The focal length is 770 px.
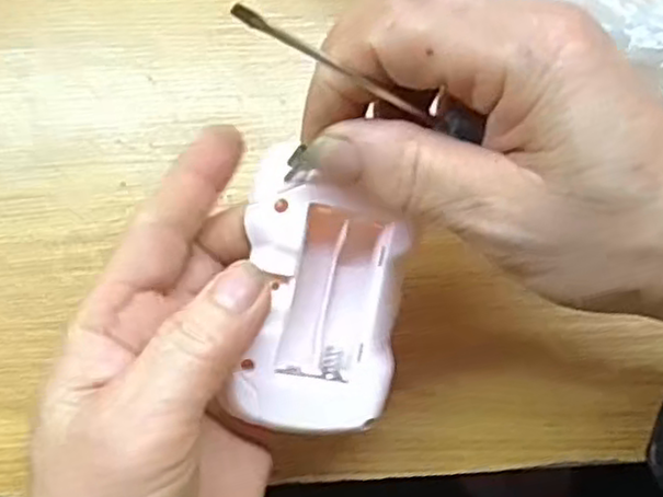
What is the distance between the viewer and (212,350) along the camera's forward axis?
205 mm

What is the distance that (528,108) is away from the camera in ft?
0.58

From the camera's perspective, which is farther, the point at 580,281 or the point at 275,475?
the point at 275,475

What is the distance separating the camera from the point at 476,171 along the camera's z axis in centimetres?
18.8

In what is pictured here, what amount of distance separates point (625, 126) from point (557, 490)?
1.084ft

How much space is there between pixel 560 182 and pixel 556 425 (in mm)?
135

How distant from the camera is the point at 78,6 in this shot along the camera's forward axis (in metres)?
0.32

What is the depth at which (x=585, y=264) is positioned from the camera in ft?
0.60

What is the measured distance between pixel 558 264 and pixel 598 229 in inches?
0.53

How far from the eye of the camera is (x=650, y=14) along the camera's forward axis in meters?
0.27

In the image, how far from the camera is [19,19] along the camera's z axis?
31.6 cm

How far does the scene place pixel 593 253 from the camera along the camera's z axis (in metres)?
0.18

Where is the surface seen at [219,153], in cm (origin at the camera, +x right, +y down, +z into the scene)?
(-3.6, -3.1, 25.0)

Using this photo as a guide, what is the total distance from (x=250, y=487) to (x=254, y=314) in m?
0.06

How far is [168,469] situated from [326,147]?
93mm

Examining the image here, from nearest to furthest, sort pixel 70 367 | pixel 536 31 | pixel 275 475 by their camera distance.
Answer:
pixel 536 31, pixel 70 367, pixel 275 475

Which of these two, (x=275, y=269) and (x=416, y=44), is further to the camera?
(x=275, y=269)

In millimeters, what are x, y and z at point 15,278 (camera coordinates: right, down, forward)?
(-120, 12, 296)

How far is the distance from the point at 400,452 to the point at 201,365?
11.0 centimetres

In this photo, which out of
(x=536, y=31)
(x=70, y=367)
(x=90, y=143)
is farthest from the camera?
(x=90, y=143)

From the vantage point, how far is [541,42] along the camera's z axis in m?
0.17

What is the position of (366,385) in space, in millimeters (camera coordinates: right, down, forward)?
(11, 42, 233)

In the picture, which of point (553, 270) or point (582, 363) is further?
point (582, 363)
